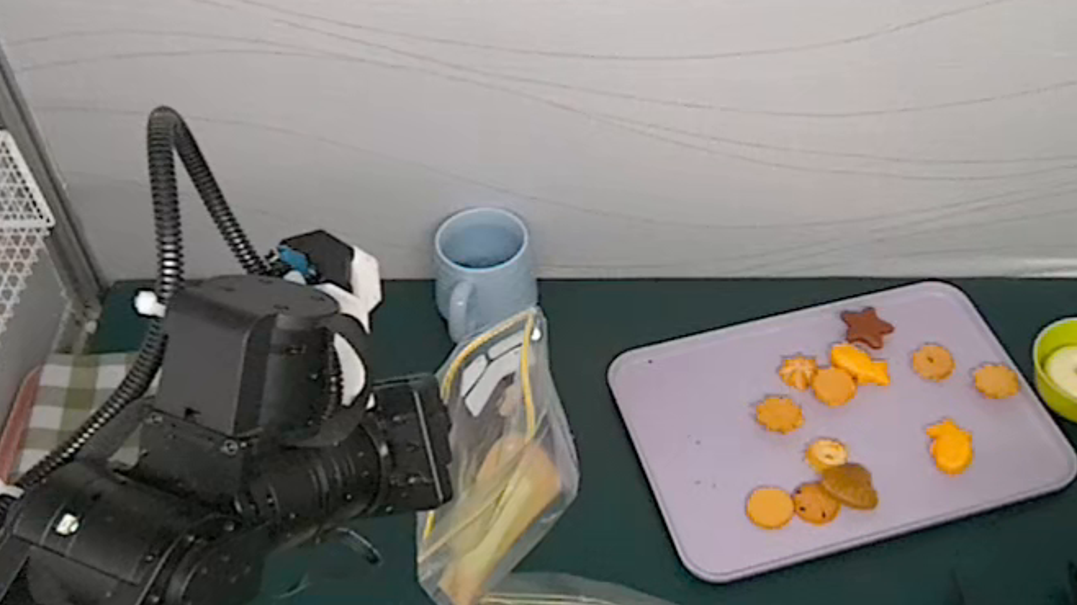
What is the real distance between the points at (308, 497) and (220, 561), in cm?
8.7
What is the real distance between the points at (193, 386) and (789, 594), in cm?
62.8
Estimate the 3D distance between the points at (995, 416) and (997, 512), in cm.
14.0
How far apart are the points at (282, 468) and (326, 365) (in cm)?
5.1
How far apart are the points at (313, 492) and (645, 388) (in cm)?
62.6
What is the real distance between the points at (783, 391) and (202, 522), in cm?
75.7
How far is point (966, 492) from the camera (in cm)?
107.0
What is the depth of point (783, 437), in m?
1.113
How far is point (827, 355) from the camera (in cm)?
117.1
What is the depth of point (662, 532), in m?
1.048
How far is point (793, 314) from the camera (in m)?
1.161
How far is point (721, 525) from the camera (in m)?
1.058
